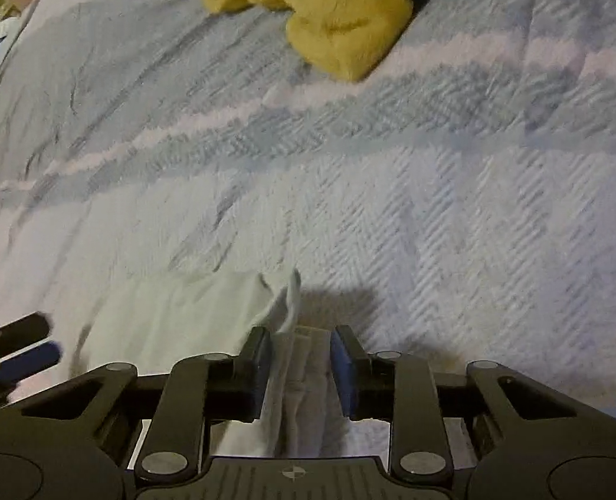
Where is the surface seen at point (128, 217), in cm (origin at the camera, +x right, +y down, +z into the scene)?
(-17.0, -3.0, 39.4)

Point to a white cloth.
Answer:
(189, 318)

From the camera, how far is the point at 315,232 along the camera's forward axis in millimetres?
244

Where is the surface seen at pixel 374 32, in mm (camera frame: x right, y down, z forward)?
(44, -137, 252)

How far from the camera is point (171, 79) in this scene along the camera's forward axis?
468mm

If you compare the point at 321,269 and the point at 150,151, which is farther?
the point at 150,151

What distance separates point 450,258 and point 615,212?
0.077m

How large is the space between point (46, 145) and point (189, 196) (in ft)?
1.454

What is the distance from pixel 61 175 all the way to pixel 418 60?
52.9 centimetres

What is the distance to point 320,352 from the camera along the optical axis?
0.643 ft

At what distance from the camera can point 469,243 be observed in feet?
0.603

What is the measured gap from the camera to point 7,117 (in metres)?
0.723

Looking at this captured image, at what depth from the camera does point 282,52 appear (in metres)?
0.357

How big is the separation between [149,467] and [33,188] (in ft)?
2.294

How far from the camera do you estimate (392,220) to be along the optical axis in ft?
0.701

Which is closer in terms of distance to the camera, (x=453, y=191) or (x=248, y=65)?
(x=453, y=191)

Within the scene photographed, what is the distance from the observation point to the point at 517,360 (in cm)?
15.2

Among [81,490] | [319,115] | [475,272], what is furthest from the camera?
[319,115]
